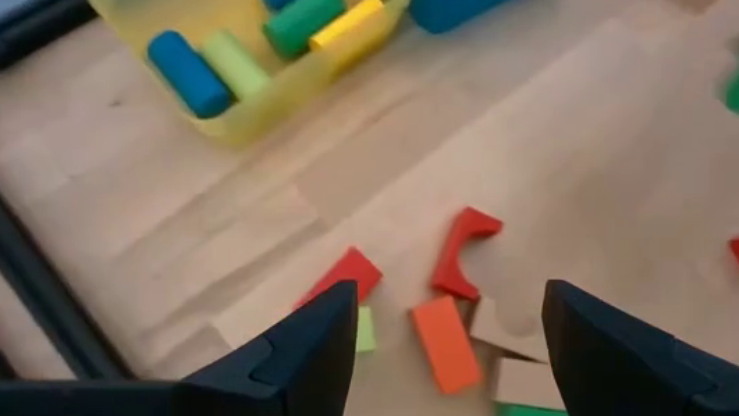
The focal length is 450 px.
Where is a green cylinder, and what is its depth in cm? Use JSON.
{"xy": [306, 14], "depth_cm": 33.2}
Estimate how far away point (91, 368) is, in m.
0.284
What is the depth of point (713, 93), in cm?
40.1
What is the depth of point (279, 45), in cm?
33.5
